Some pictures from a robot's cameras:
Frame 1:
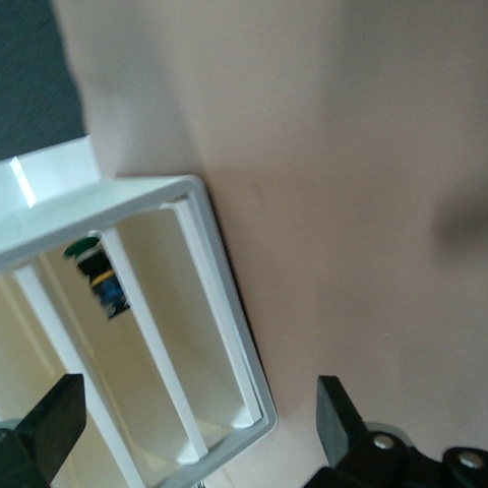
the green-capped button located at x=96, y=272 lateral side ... left
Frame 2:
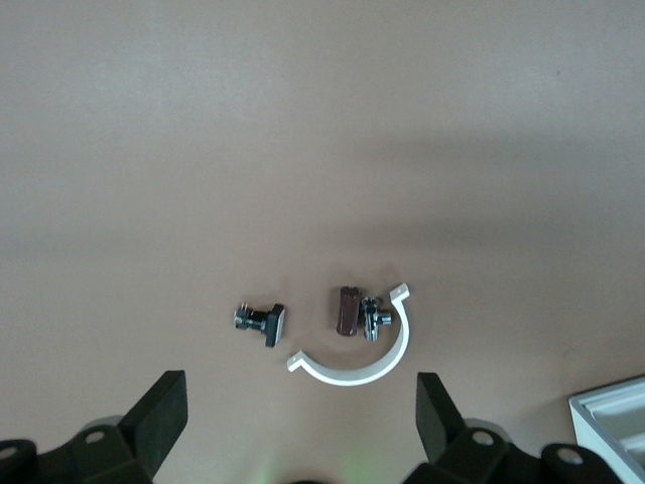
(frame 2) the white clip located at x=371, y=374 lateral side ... right
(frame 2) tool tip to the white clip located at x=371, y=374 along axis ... 377 mm
